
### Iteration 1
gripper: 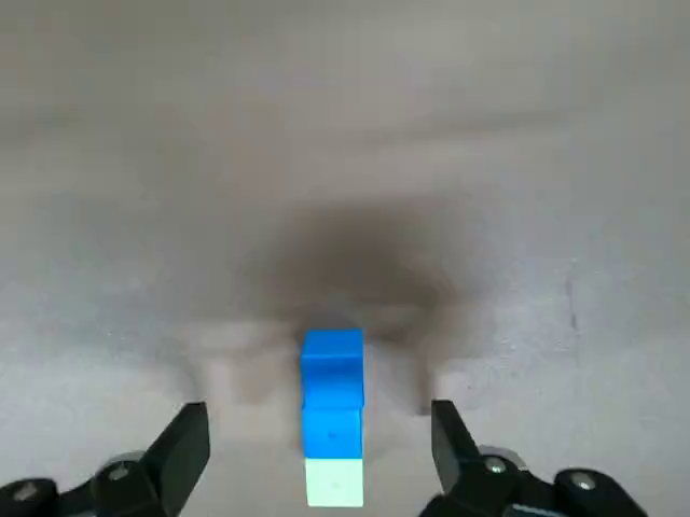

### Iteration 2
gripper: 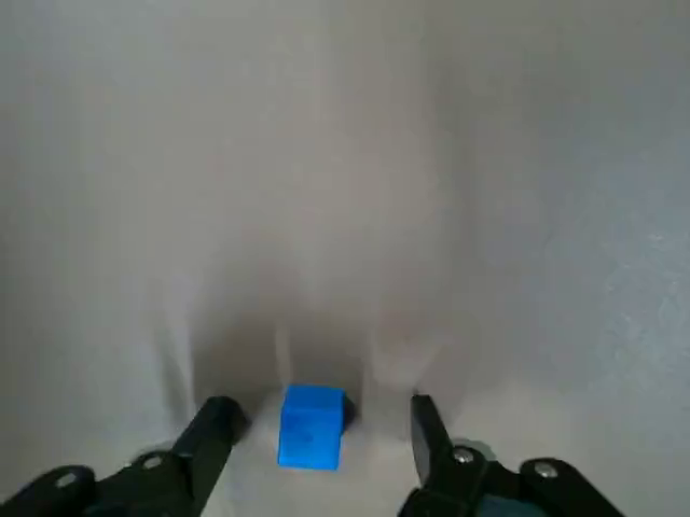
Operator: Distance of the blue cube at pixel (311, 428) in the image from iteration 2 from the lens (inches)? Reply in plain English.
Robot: 5.1 inches or so.
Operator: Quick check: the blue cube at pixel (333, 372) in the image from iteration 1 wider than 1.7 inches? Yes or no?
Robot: No.
